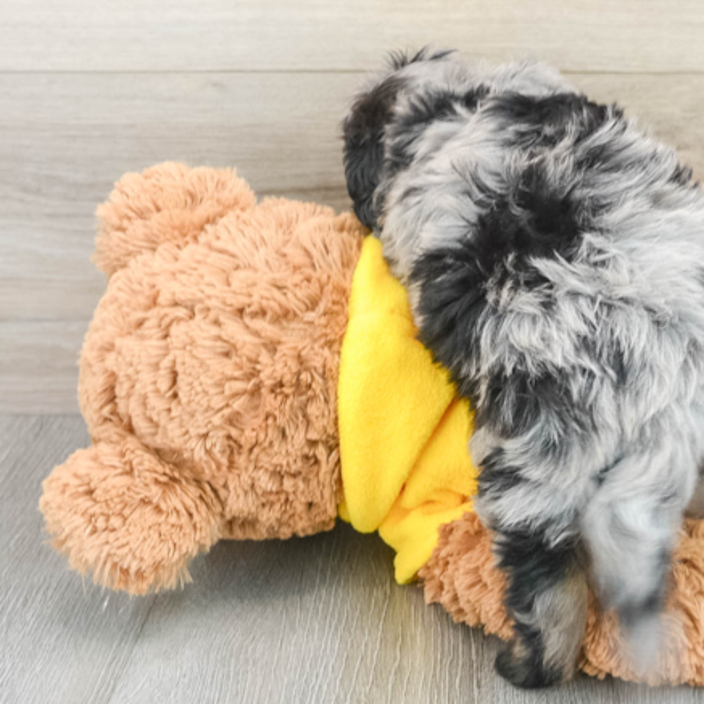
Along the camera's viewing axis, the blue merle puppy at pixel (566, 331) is 22.8 inches out.
